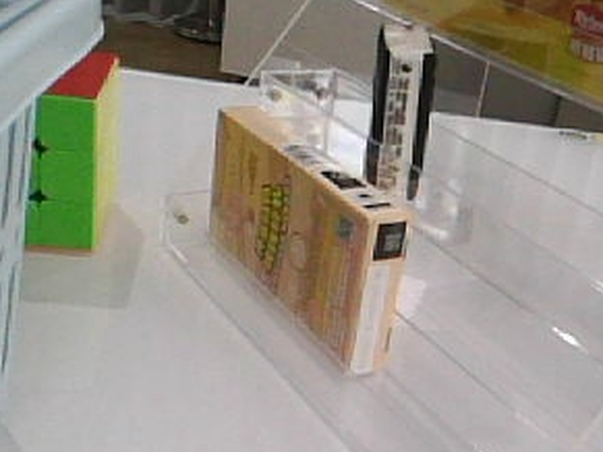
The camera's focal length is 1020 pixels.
Looking through the camera, the surface at (338, 264) is about forty-seven centimetres away.
Looking through the camera, the surface at (361, 191) is about forty-seven centimetres away.
Looking through the camera, the surface at (96, 297) is about fifty-three centimetres away.
Looking through the camera, the surface at (299, 382) is about forty-seven centimetres away.
Looking through the camera, the surface at (131, 179) is about sixty-eight centimetres away.
Looking through the camera, the surface at (494, 438) is about forty-five centimetres away.
